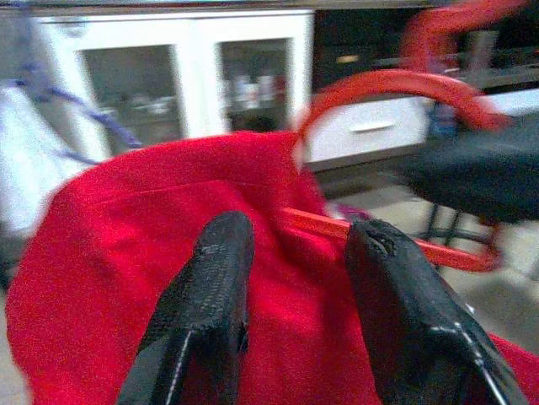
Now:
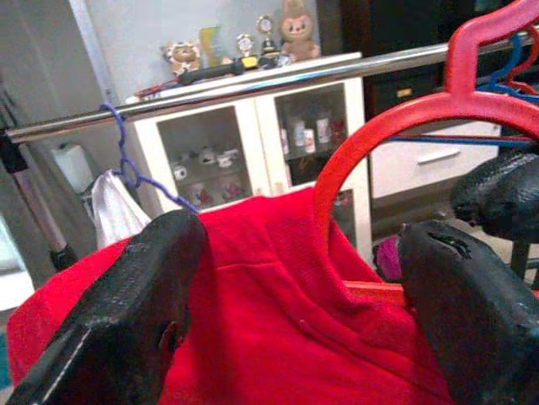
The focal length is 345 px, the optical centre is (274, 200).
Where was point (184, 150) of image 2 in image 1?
[114, 90]
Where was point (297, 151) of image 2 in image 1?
[240, 105]
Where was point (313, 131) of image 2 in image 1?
[257, 86]
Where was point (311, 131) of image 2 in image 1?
[255, 86]
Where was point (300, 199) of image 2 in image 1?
moved
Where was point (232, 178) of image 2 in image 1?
[168, 127]
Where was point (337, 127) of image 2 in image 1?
[281, 86]
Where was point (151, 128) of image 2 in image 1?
[75, 57]
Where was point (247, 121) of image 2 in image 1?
[187, 66]
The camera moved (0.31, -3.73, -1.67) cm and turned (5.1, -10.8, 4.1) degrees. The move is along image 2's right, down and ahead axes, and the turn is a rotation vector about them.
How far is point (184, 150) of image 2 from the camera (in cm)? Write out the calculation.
Match in image 1: (114, 90)
Lens distortion: small
Corrected for the turn = (114, 90) rotated by (-5.1, 10.8, -4.1) degrees = (184, 137)
Disparity in y = 137 - 150 = -13 px
Pixels from centre = 137 - 200 = -63 px
Depth = (focal length * move down - pixels from centre * move ahead) / disparity = (345 * (-3.73) - (-63) * (-1.67)) / (-13) = (-1286.85 - 105.21) / (-13) = -1392.06 / (-13) = 107.1 cm
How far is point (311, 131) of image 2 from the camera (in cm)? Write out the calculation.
Match in image 1: (255, 86)
Lens distortion: small
Corrected for the turn = (255, 86) rotated by (-5.1, 10.8, -4.1) degrees = (313, 118)
Disparity in y = 118 - 131 = -13 px
Pixels from centre = 118 - 200 = -82 px
Depth = (focal length * move down - pixels from centre * move ahead) / disparity = (345 * (-3.73) - (-82) * (-1.67)) / (-13) = (-1286.85 - 136.94) / (-13) = -1423.79 / (-13) = 109.5 cm
